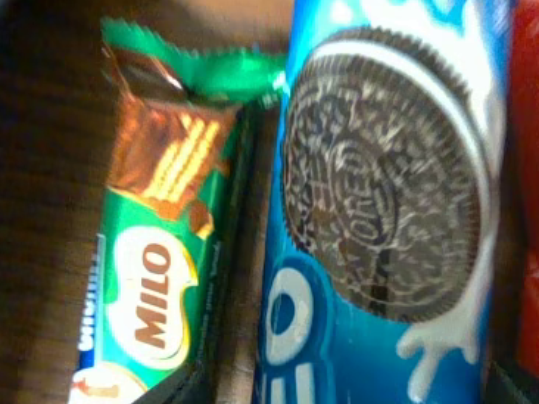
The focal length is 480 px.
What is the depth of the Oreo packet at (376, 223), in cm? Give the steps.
Physical span ≈ 3.9 cm
Edge pixels: (270, 215), (495, 232)
Span in the image = sqrt((495 - 270)^2 + (232 - 215)^2) = 226 px
Depth = focal length * physical span / span in the image = 480 * 3.9 / 226 = 8.3 cm
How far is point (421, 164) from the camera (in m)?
0.075
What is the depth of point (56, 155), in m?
0.113
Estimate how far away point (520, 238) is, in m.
0.120
